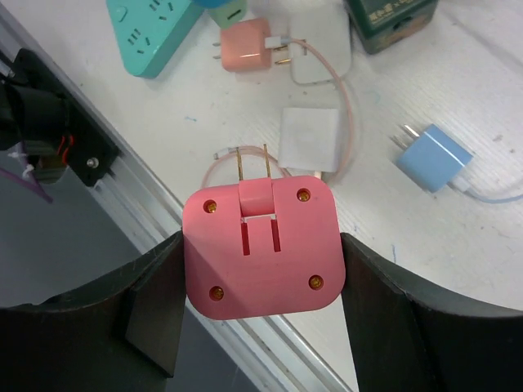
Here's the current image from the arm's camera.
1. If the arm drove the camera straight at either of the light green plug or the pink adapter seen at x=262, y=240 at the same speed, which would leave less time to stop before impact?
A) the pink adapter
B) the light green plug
A
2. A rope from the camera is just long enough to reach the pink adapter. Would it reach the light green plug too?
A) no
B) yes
A
